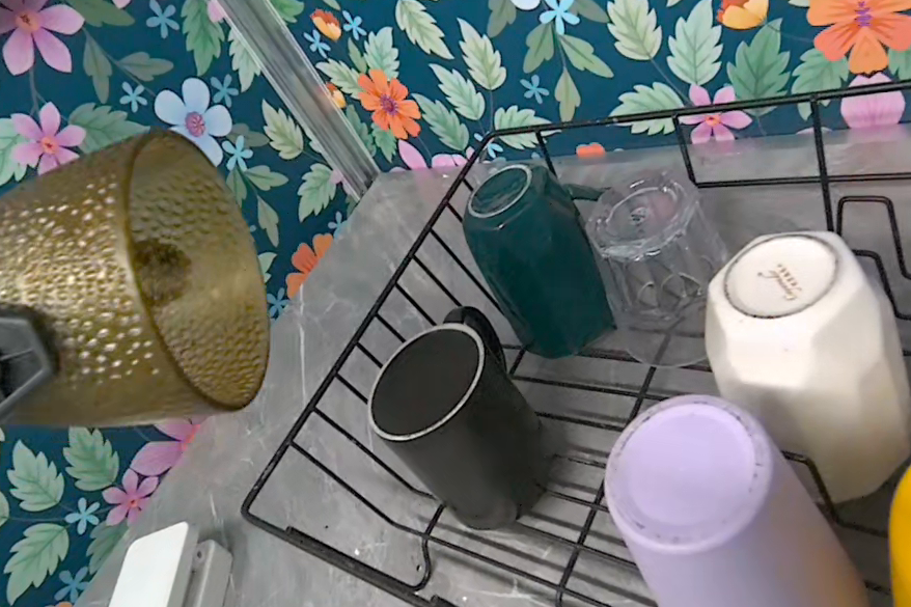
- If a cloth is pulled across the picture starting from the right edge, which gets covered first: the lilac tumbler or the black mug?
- The lilac tumbler.
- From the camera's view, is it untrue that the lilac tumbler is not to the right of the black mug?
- Yes.
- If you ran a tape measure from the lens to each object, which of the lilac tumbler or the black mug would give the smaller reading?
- The lilac tumbler.
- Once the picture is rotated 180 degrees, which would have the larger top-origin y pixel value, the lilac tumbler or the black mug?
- The black mug.
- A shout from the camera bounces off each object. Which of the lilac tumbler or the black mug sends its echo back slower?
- The black mug.
